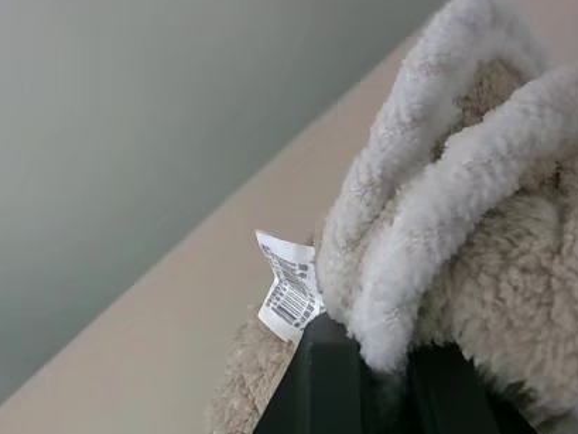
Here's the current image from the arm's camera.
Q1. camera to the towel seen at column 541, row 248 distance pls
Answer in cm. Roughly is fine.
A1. Around 7 cm.

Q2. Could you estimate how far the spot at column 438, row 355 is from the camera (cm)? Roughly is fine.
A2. The camera is 7 cm from the spot at column 438, row 355.

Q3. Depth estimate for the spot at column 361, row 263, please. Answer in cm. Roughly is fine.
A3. The spot at column 361, row 263 sits about 7 cm away.

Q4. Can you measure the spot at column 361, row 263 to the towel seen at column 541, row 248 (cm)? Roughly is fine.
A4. Around 2 cm.

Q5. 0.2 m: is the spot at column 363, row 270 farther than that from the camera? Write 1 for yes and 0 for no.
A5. 0

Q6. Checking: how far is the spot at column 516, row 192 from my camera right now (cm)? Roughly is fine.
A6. The spot at column 516, row 192 sits about 8 cm away.

